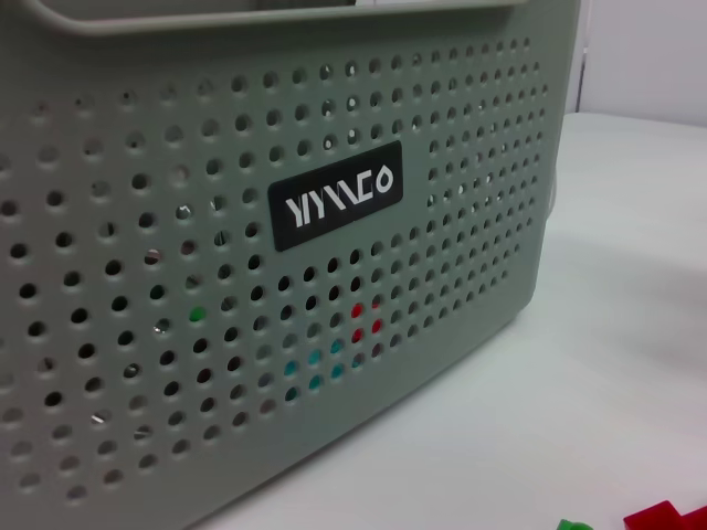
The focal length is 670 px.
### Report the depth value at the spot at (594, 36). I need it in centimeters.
~82.5 cm

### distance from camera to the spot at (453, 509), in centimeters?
~23.2 cm

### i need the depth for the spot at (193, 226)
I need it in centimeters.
~18.2 cm

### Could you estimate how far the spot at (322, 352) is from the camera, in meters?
~0.230 m

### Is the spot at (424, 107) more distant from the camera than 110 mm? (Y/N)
Y

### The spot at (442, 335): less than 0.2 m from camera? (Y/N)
N

